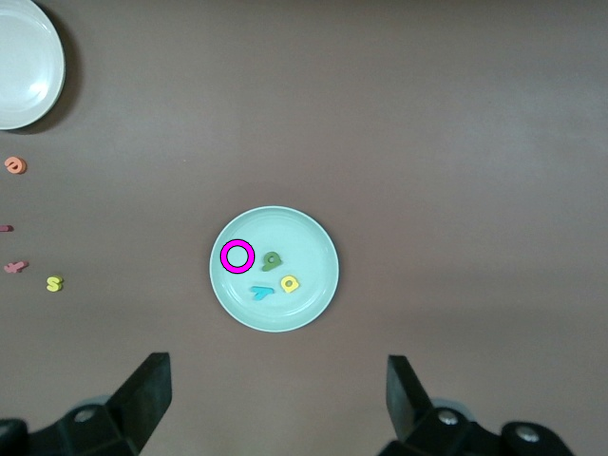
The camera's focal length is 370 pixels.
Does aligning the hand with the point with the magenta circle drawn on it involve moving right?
Nope
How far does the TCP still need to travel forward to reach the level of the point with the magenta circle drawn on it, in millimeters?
418 mm
